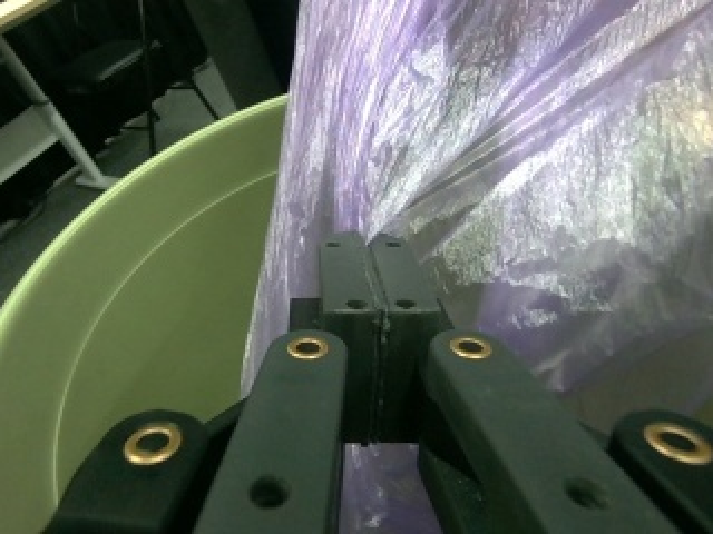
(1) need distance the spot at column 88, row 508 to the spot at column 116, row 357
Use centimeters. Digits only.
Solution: 15.7
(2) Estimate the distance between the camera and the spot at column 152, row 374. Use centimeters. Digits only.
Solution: 20.3
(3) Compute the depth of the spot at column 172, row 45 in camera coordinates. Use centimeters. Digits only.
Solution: 197.0
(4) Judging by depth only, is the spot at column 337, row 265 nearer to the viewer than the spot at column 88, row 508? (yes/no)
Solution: No.
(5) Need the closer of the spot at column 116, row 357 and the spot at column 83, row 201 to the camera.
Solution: spot at column 116, row 357
